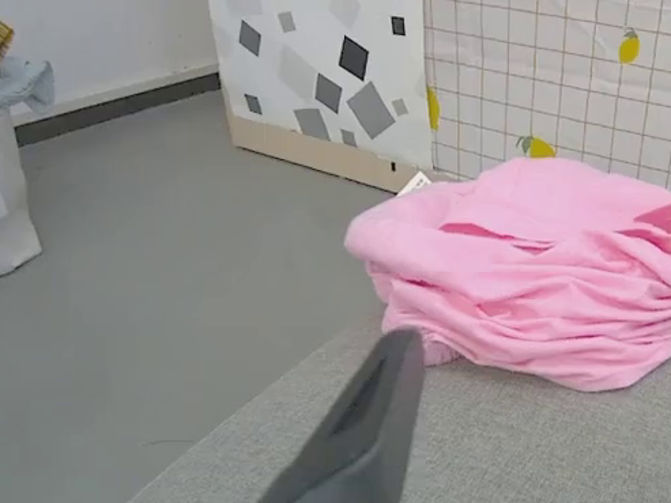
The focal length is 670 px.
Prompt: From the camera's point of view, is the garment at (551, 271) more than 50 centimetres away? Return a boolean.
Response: False

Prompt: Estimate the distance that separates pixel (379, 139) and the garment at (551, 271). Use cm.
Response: 104 centimetres

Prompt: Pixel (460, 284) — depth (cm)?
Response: 32 centimetres

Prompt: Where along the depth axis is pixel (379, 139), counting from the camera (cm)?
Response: 133 centimetres

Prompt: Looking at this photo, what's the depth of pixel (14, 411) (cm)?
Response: 96 centimetres

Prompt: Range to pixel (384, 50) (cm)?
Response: 123 centimetres

